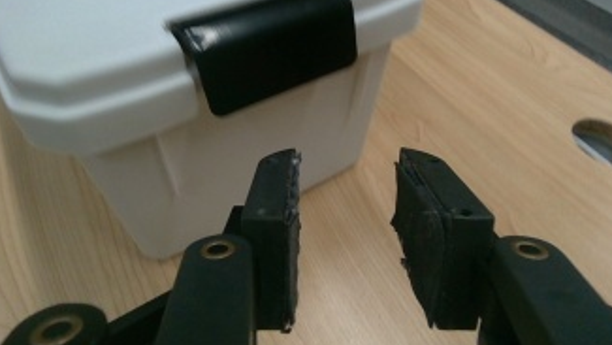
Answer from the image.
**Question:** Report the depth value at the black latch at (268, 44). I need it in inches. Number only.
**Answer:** 5.9

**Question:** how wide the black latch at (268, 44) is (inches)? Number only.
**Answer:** 1.3

